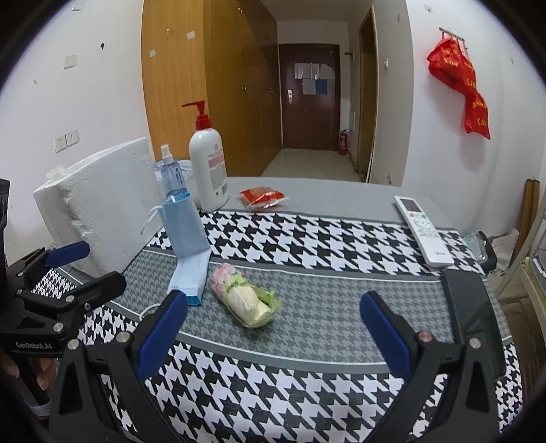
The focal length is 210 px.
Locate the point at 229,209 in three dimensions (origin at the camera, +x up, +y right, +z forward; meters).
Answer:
(0.042, -0.080, 0.374)

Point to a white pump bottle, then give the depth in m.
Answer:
(208, 170), 0.324 m

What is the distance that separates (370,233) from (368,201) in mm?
109

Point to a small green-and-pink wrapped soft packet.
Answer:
(247, 300)

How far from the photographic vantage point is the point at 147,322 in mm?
73

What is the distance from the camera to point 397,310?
183 mm

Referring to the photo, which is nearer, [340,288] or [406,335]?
[406,335]

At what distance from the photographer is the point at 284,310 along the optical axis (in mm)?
199

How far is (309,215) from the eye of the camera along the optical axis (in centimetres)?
34.0

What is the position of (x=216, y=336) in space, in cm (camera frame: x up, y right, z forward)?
(-9.9, -5.4, 17.6)

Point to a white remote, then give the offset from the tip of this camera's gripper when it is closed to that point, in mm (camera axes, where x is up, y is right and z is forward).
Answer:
(423, 228), offset (42, 231, 133)

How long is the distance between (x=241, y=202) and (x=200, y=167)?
10.8 cm

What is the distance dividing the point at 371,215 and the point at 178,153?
1.53 m

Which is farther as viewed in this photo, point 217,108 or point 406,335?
point 217,108

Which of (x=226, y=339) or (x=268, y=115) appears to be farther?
(x=268, y=115)

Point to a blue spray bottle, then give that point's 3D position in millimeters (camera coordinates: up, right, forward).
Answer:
(170,173), at (117, -207, 375)

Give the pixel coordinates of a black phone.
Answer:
(470, 306)

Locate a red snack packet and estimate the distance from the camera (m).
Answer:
(262, 197), 0.346 m

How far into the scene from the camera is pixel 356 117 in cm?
237.7

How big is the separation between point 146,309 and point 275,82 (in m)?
3.58

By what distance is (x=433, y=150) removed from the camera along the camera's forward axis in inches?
35.40

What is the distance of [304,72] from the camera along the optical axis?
2.75 metres

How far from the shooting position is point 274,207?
1.197 ft
